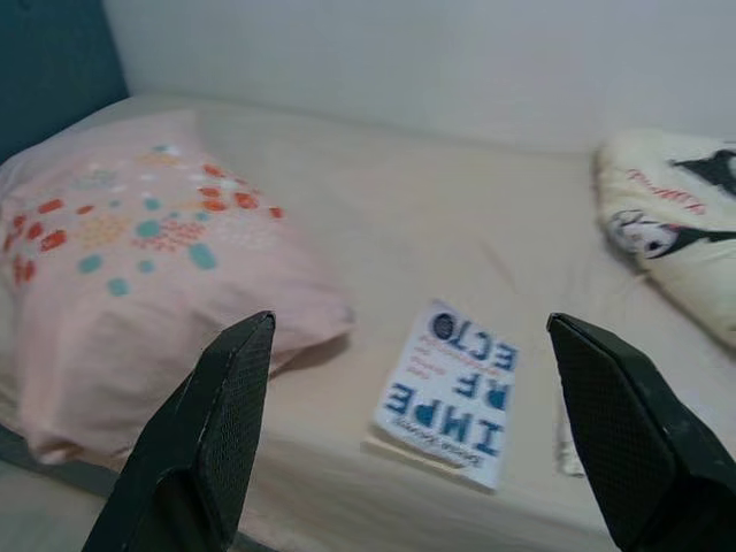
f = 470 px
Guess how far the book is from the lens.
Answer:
55.0 cm
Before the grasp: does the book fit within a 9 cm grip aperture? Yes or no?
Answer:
no
